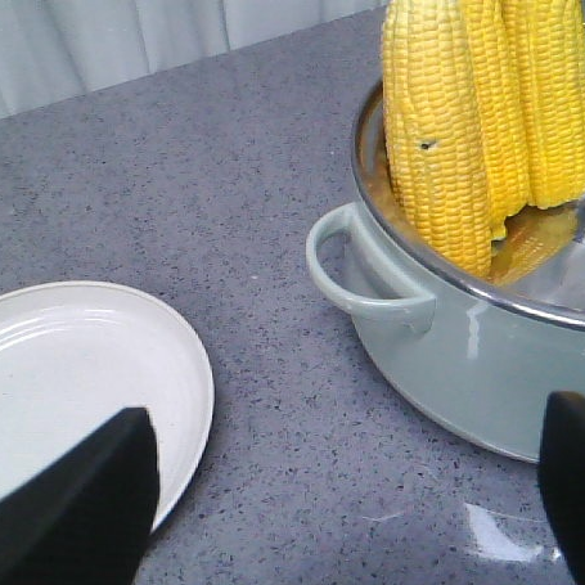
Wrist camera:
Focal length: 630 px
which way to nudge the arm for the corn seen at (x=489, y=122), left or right Right
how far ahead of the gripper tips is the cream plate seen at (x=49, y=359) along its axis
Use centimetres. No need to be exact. 25 centimetres
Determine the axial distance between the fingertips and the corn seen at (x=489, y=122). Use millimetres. 249 millimetres
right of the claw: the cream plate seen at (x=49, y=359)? No
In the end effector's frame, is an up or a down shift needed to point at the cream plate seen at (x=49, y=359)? Down
